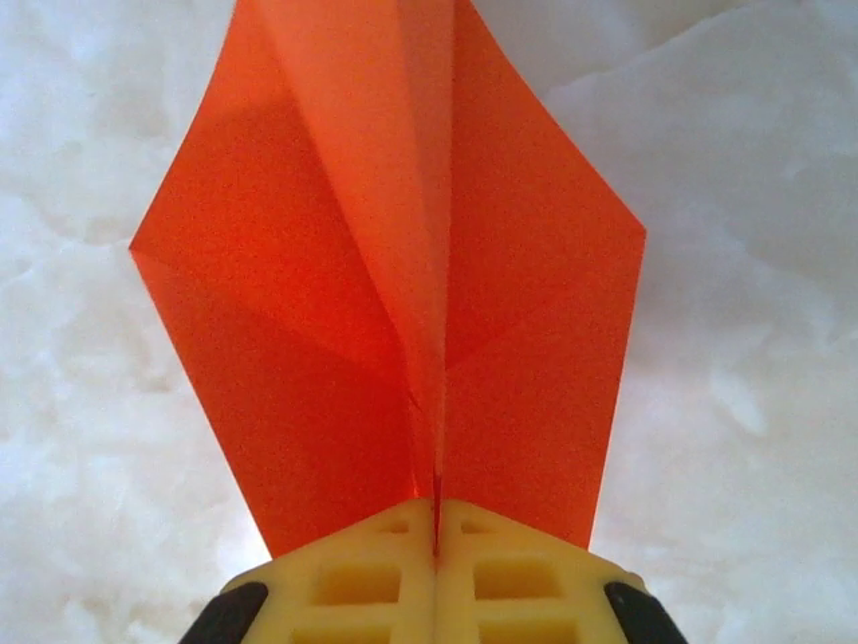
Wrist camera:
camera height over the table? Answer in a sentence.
The camera is at 12.8 cm.
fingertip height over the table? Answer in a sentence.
The tips are 4.3 cm up.
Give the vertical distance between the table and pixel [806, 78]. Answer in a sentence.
Its height is 0.0 cm.
